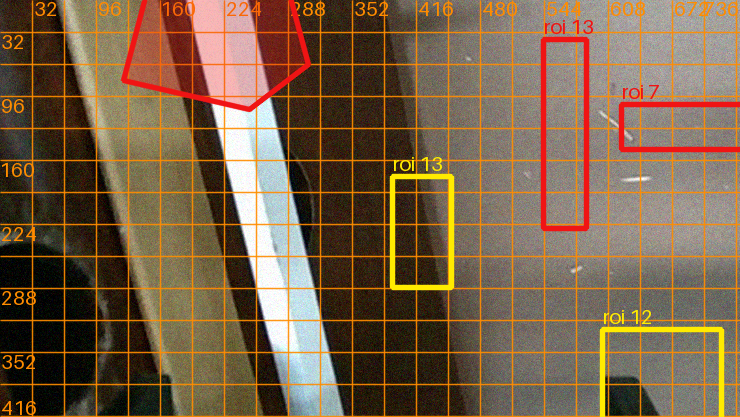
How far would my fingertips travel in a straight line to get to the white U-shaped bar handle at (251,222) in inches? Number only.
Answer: 2.0
